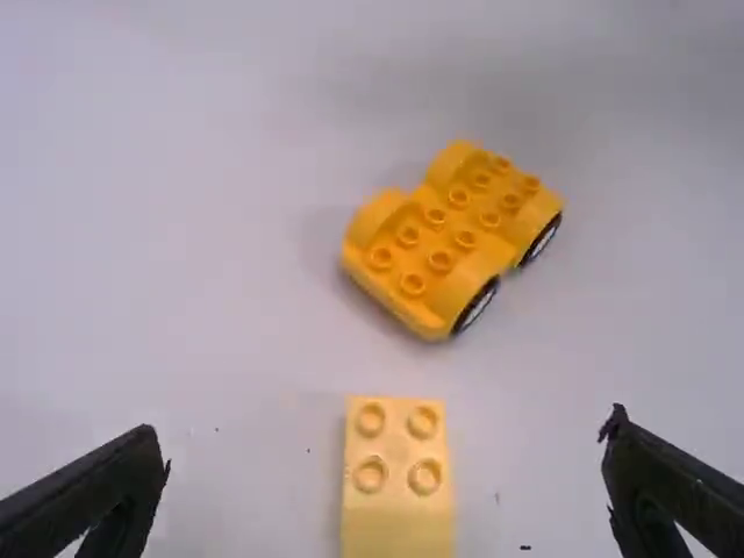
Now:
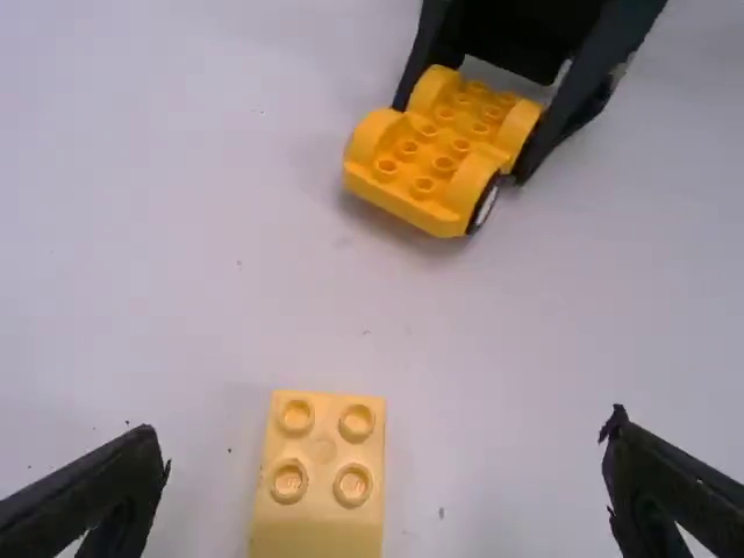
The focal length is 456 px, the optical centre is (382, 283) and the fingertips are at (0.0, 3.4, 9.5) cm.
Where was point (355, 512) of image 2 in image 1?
[430, 499]
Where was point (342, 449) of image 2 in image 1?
[413, 446]
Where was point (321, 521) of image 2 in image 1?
[401, 508]
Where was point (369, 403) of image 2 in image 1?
[431, 406]
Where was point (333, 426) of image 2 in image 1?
[403, 426]
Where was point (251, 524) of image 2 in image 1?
[341, 513]
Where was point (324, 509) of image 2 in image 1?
[403, 498]
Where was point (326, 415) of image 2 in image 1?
[396, 417]
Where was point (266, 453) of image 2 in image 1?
[349, 452]
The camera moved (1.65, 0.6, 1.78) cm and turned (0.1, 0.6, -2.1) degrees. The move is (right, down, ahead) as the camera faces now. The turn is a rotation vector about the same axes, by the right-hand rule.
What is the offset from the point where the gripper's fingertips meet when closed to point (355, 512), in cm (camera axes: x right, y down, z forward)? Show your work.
Same point in image 1: (430, 499)
Lens distortion: small
Without the rotation = (430, 499) rotated by (-0.1, -0.6, 2.1) degrees = (417, 501)
Shift in x = 417 − 355 = 62 px
Pixels from centre = 417 − 382 = 35 px
Depth = (focal length × move right − pixels from centre × move ahead) / shift = (456 × 1.65 − 35 × 1.78) / 62 = (752.4 − 62.3) / 62 = 690.1 / 62 = 11.1 cm
Right of the camera = (x − centre x) × depth / focal length = (355 − 382) × 11.1 / 456 = -0.7 cm
Down from the camera = (y − centre y) × depth / focal length = (512 − 283) × 11.1 / 456 = 5.6 cm
From the fingertips = (right, down, depth) − fingertips = (-0.7, 5.6, 11.1) − (0.0, 3.4, 9.5) = (-0.7, 2.2, 1.6) cm
Between the fingers? no
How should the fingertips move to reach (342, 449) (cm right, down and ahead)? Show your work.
Same point in image 1: (413, 446)
Lens distortion: small
Without the rotation = (413, 446) rotated by (-0.1, -0.6, 2.1) degrees = (402, 448)
Shift in x = 402 − 342 = 60 px
Pixels from centre = 402 − 382 = 20 px
Depth = (focal length × move right − pixels from centre × move ahead) / shift = (456 × 1.65 − 20 × 1.78) / 60 = (752.4 − 35.6) / 60 = 716.8 / 60 = 11.9 cm
Right of the camera = (x − centre x) × depth / focal length = (342 − 382) × 11.9 / 456 = -1.0 cm
Down from the camera = (y − centre y) × depth / focal length = (449 − 283) × 11.9 / 456 = 4.3 cm
From the fingertips = (right, down, depth) − fingertips = (-1.0, 4.3, 11.9) − (0.0, 3.4, 9.5) = (-1.0, 0.9, 2.4) cm
Between the fingers? no
